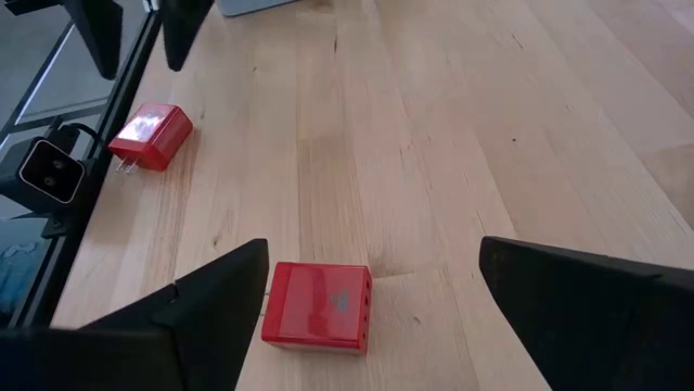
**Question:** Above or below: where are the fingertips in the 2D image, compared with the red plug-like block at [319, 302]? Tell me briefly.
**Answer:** The fingertips appear above the red plug-like block at [319, 302] in the 2D image.

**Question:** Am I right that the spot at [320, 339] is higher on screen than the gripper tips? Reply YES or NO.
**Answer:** NO.

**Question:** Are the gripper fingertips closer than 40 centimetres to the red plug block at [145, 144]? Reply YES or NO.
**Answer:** YES

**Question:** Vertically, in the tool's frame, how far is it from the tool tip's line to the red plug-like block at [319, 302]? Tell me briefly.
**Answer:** That's 6.7 centimetres down, gripper frame.

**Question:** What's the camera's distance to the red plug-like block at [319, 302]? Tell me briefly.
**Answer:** The red plug-like block at [319, 302] sits about 19.3 centimetres away.

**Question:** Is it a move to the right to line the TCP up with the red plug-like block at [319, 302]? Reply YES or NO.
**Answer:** NO

